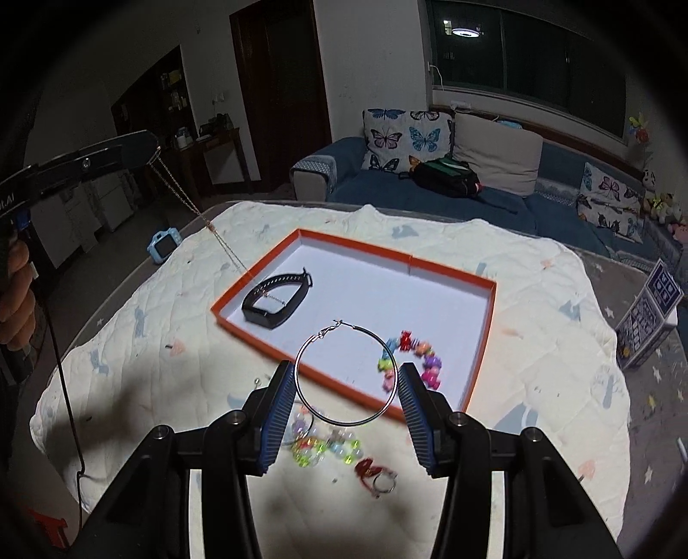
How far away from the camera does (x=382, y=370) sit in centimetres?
25.3

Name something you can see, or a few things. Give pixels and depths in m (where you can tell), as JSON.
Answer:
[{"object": "orange-rimmed tray", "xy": [450, 273], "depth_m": 0.311}, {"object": "large silver hoop earring", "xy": [345, 374]}, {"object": "black watch band", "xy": [277, 297]}, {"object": "orange tray", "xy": [482, 344], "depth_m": 0.245}, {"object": "thin gold necklace", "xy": [202, 215]}]

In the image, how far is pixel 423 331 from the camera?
281 mm

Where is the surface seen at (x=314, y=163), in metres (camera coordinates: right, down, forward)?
(-0.170, -0.733, 1.307)

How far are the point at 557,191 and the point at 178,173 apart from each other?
3.01 meters

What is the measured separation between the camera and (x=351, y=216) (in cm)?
46.5

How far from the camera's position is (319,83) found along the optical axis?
158.6 centimetres

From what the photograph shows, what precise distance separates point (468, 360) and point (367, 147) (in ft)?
5.85

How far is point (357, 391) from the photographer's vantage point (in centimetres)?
21.2

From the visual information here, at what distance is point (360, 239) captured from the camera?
421mm

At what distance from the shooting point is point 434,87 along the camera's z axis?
1652 millimetres

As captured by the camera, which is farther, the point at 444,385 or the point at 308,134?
the point at 308,134

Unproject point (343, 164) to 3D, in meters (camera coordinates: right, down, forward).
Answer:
(-0.013, -0.795, 1.437)

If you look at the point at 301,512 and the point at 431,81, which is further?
the point at 431,81

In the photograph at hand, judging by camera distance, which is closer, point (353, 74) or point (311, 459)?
point (311, 459)

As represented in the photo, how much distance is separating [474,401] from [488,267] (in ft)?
0.68

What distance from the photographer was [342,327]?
11.67 inches

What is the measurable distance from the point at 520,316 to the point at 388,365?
0.18 metres
